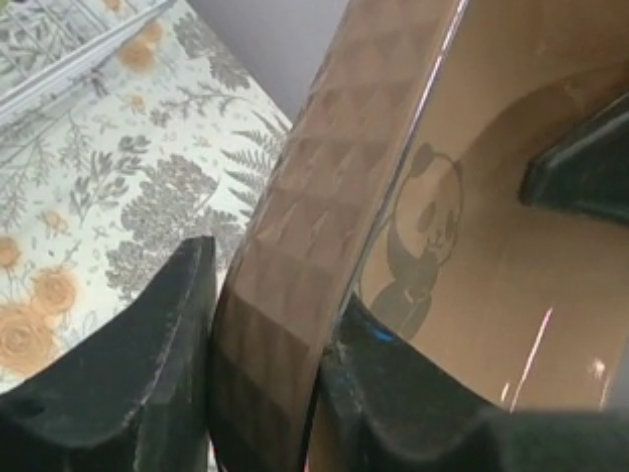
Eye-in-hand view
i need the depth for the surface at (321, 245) 10.6 centimeters
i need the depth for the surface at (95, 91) 59.4 centimeters
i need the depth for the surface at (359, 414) 7.4 centimeters
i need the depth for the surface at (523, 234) 21.4 centimeters
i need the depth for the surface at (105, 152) 57.3 centimeters
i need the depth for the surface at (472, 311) 21.1 centimeters
